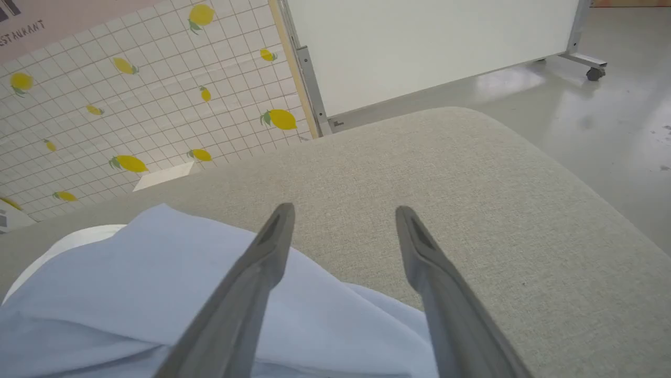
Let me know the depth of the surface at (98, 170).
a. 94 cm
b. 176 cm
-> a
How far does the surface at (398, 358) lie from the point of view of this shot?
a. 36 cm
b. 18 cm
-> b
Please verify whether the lens is less than 70 cm from the surface at (494, 135).
a. No
b. Yes
-> b
Guess how far the surface at (69, 92) is from the lens.
a. 198 cm
b. 123 cm
c. 76 cm
-> c
